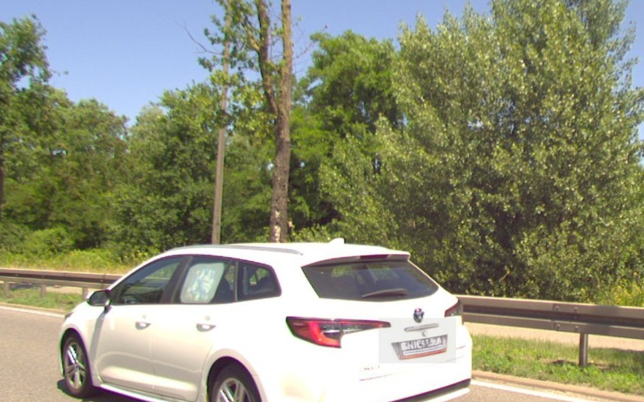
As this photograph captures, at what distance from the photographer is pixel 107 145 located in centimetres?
4720

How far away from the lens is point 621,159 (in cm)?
1261

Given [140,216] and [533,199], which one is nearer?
[533,199]

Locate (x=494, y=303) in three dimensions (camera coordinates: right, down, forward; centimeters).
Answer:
(112, 64, 418)

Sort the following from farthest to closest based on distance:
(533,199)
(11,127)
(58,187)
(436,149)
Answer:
(58,187)
(11,127)
(436,149)
(533,199)

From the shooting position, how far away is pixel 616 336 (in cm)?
608

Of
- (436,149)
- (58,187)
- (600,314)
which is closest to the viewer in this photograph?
(600,314)

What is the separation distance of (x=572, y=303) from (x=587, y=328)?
29 cm

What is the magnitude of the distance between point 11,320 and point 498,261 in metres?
9.53

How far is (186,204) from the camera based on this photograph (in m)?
35.4

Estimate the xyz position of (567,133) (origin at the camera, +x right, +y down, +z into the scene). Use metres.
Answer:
(4.82, -1.30, 12.56)

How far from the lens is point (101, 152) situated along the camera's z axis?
157 ft

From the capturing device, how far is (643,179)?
46.4 ft

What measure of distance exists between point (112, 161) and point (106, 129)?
149 inches

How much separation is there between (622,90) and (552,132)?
7.79 feet

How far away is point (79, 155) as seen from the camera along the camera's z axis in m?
44.8

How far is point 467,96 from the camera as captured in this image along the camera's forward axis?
47.6ft

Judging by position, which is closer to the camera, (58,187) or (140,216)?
(140,216)

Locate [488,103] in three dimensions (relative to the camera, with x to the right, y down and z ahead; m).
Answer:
(3.73, -2.12, 14.59)

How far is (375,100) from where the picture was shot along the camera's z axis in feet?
87.0

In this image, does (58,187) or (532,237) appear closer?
(532,237)

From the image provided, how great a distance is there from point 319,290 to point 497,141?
10.9 m

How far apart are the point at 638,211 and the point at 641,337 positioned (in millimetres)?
9140
